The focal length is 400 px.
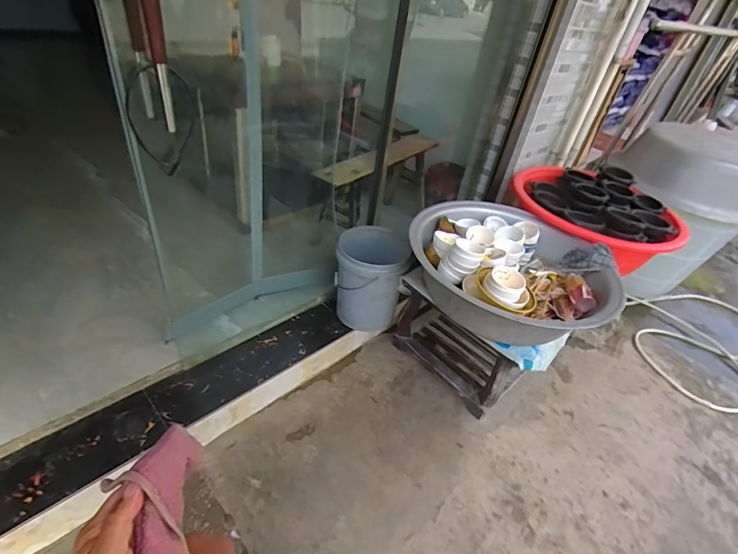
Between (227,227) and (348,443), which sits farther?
(227,227)

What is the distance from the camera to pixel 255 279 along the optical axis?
66.85 inches

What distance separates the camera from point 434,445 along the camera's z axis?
1582mm

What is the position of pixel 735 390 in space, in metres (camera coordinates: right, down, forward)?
(1.894, 0.587, 2.056)

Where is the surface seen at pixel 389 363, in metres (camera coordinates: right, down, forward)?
(0.094, 0.405, 1.858)

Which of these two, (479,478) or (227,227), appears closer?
(479,478)

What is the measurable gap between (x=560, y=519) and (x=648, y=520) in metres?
0.340

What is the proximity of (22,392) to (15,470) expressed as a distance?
26.2 centimetres

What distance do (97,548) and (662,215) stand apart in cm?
232.5

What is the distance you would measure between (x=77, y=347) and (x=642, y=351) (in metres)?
2.717

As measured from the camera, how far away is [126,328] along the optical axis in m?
1.588

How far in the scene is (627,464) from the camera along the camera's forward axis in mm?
1624

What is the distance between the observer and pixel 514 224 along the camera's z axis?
1.711 meters

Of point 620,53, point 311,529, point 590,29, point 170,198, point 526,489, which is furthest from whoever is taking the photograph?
point 620,53

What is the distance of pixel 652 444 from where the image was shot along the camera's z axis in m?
1.716

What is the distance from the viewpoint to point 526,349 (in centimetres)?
143.7

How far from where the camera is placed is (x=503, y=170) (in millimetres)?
2130

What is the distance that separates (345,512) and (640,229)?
1.617 meters

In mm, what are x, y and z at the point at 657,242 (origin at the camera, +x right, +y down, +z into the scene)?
(1276, -153, 1757)

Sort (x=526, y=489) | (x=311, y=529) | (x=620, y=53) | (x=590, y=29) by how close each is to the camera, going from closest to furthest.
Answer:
(x=311, y=529), (x=526, y=489), (x=590, y=29), (x=620, y=53)

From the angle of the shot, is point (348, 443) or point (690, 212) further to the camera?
point (690, 212)

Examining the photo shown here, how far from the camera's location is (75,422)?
4.305 feet

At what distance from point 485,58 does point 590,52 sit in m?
0.581
